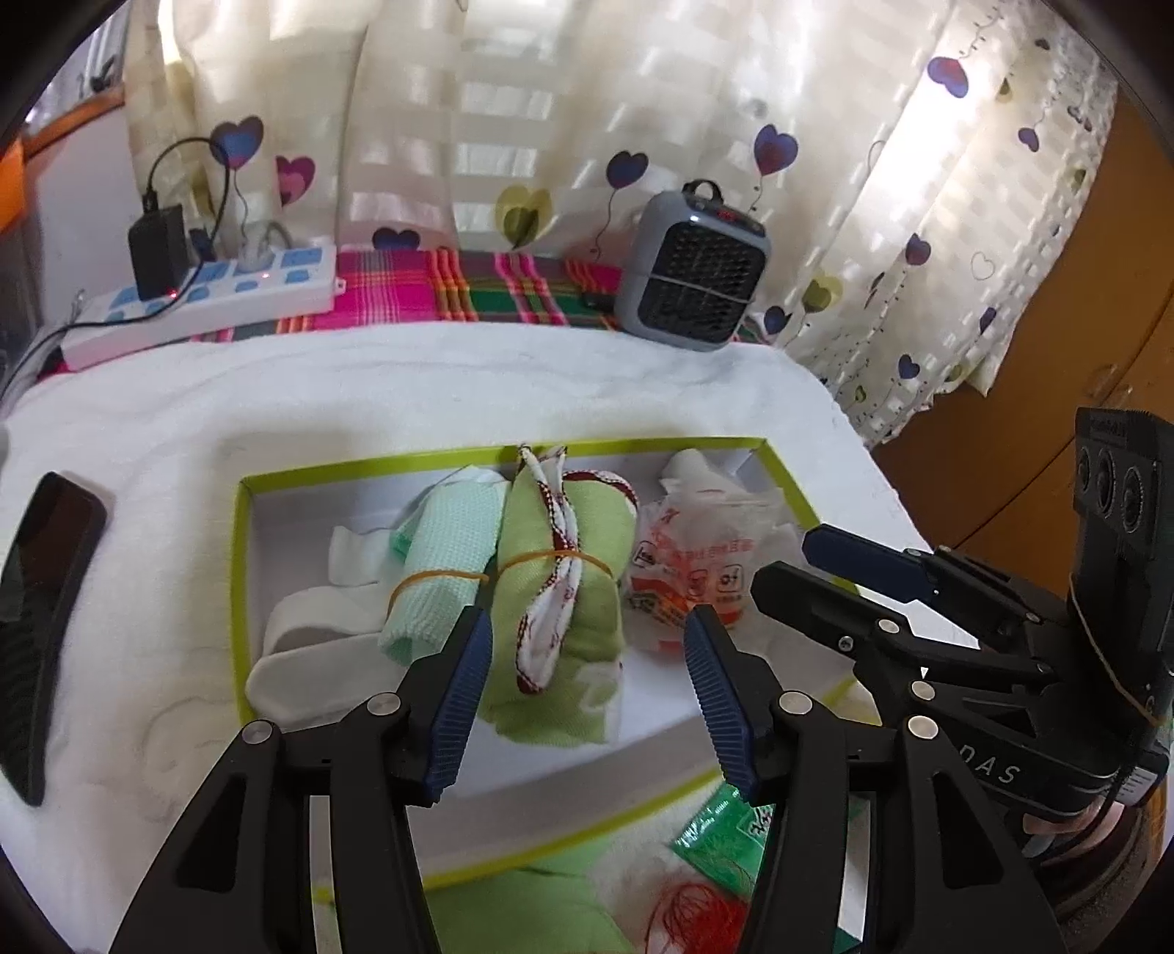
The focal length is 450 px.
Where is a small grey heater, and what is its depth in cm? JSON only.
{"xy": [698, 256], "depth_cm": 31.0}
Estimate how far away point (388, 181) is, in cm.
28.3
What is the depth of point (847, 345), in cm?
72.9
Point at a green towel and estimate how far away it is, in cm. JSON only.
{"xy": [569, 707], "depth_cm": 12.4}
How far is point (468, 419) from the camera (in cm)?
23.7
